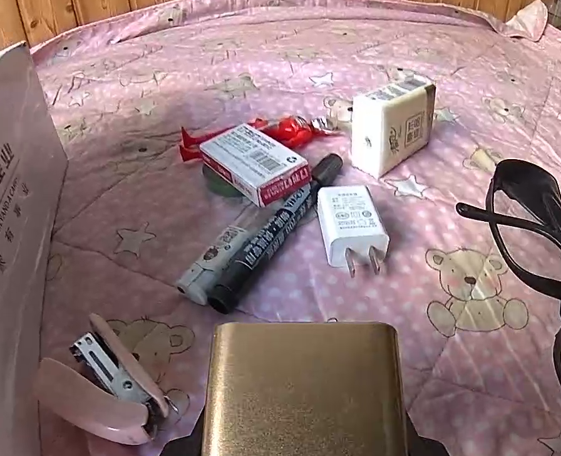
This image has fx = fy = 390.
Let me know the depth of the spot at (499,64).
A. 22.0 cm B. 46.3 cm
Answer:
B
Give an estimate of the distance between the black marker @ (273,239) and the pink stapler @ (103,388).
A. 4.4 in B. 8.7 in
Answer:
A
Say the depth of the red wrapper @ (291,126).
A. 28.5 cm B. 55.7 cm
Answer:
A
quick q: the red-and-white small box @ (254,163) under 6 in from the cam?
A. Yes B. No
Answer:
B
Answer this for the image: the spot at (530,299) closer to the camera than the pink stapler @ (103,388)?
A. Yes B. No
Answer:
B
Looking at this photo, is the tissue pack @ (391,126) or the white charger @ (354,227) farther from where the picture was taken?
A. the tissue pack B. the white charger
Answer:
A
